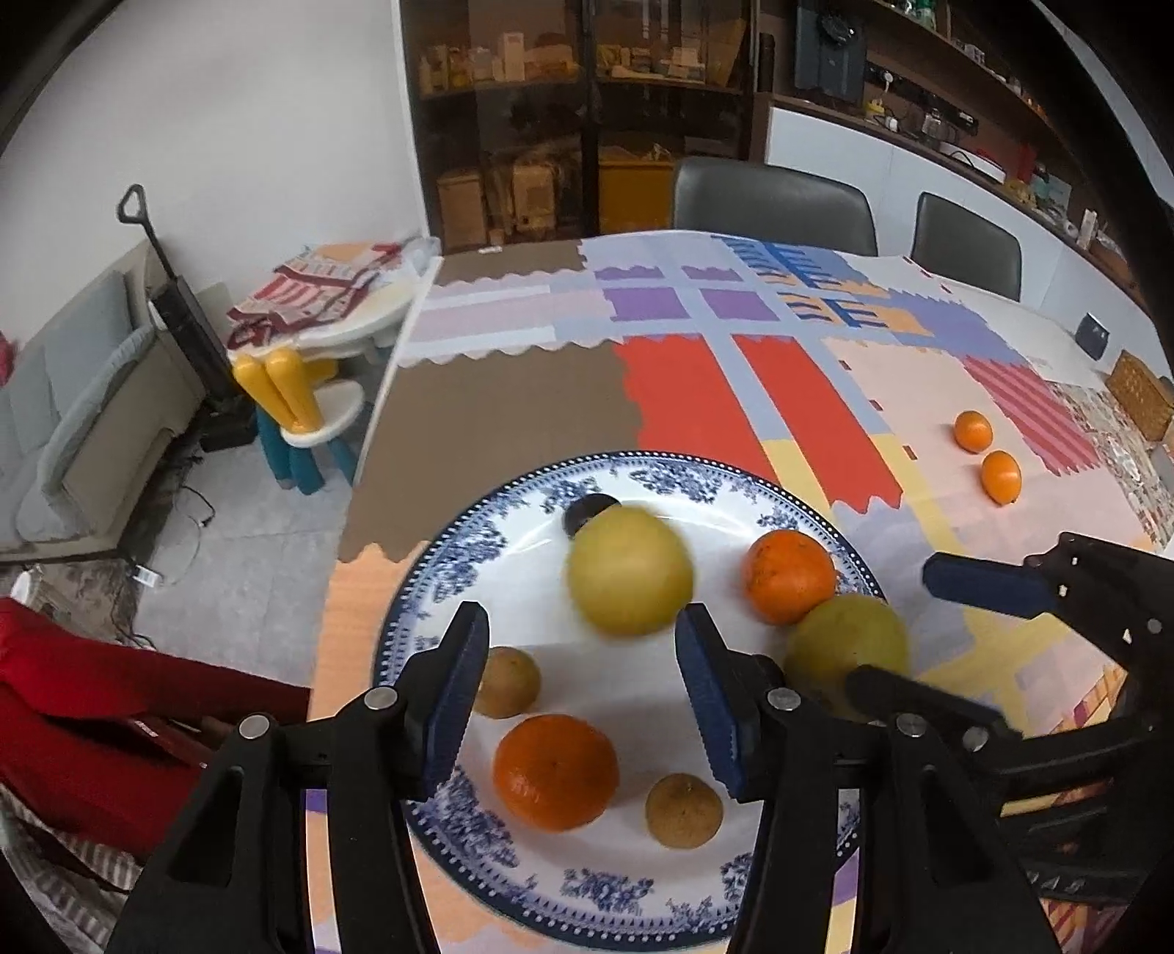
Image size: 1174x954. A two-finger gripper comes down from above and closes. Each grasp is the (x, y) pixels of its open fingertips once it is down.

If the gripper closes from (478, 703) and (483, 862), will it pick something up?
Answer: No

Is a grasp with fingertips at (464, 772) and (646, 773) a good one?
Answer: Yes

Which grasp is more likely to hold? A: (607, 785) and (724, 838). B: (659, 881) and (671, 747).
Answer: B

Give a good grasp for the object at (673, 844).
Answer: [[657, 751], [699, 875]]

